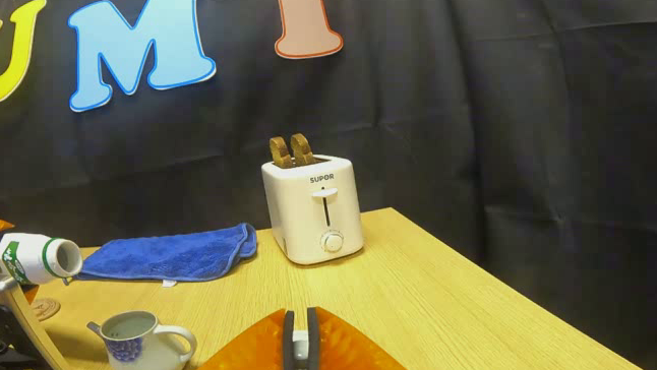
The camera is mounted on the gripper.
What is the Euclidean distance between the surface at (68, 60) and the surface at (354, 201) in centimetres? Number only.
78.3

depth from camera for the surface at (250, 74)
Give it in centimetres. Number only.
68.5

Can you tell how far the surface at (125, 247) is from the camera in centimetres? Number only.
57.7

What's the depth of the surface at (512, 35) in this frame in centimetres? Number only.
50.7

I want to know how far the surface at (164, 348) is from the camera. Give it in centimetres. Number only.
23.2

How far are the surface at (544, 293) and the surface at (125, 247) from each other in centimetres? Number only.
86.5

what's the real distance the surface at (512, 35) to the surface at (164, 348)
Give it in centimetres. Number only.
77.2

